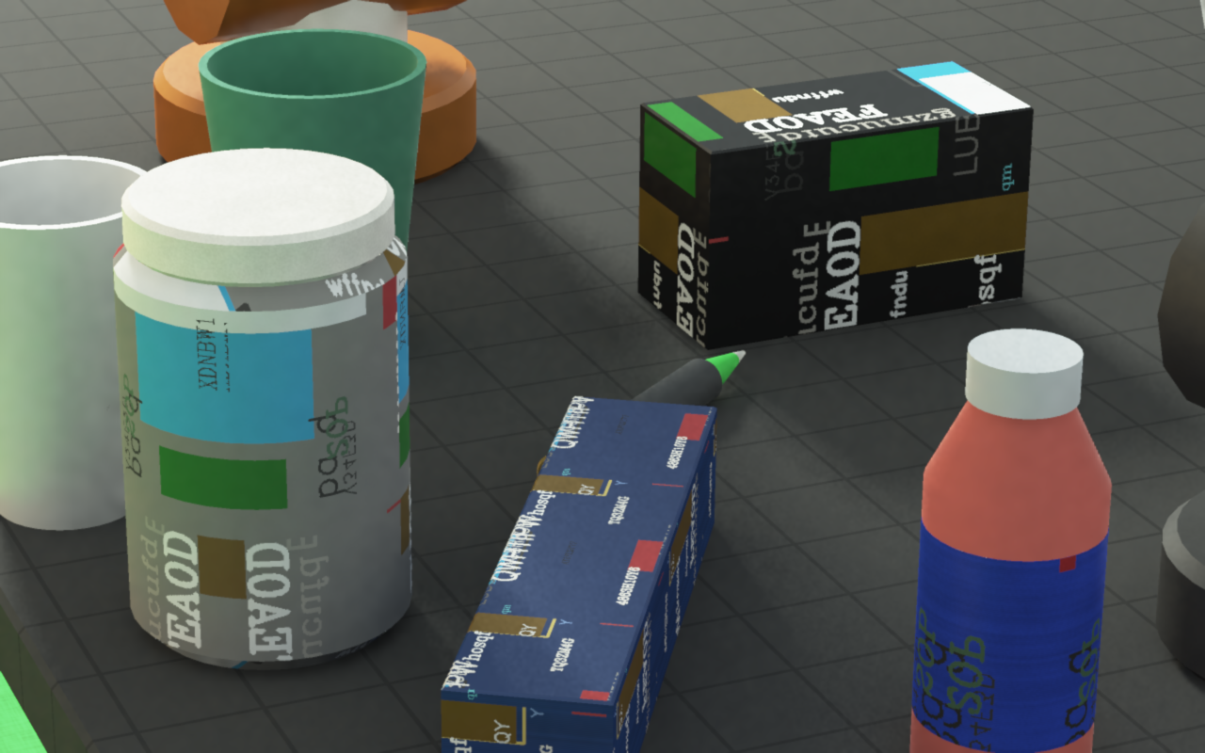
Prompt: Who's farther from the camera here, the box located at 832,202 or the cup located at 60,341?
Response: box

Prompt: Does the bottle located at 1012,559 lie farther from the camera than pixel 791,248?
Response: nope

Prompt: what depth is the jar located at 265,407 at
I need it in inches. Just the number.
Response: 36.8

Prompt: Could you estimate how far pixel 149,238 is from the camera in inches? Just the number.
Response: 36.6

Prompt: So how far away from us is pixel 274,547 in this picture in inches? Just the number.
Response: 37.4

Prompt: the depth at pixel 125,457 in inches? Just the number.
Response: 38.2

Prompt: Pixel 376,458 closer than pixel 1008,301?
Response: yep

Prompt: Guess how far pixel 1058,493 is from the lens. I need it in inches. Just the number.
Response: 34.5

